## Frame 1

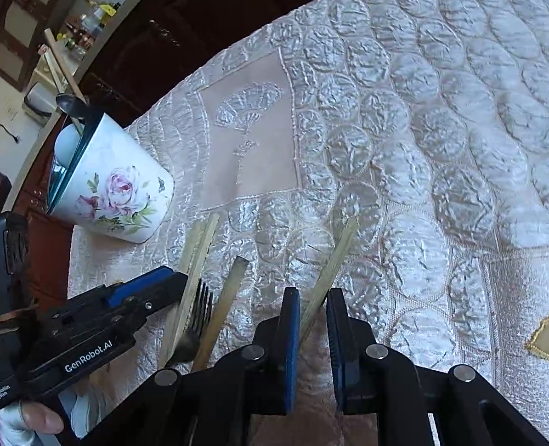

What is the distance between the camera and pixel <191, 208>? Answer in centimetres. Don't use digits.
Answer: Twenty-four centimetres.
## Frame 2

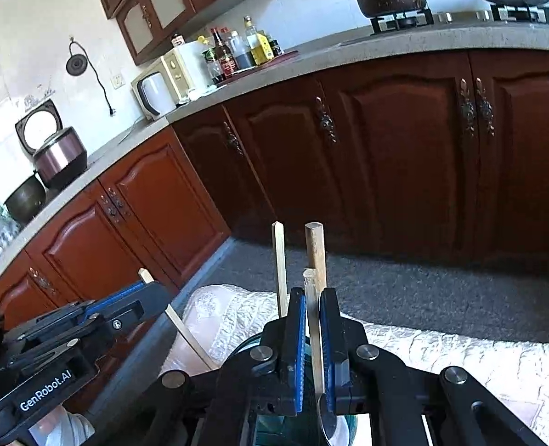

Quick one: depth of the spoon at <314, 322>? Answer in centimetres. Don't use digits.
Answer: Eleven centimetres.
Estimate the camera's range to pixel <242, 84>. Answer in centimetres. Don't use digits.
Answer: Eighty-three centimetres.
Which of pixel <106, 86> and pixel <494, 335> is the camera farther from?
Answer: Pixel <106, 86>.
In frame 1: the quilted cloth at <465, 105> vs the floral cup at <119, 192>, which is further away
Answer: The floral cup.
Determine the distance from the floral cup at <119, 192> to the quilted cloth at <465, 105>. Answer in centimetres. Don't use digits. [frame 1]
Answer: Twenty-eight centimetres.
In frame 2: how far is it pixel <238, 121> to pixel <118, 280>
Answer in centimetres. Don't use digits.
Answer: Eighty-two centimetres.
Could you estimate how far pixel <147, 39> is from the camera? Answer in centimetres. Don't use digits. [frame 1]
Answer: Seventy-five centimetres.
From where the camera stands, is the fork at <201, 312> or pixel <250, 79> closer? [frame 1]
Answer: The fork at <201, 312>.
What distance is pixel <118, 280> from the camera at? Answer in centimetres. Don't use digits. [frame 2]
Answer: One hundred seven centimetres.
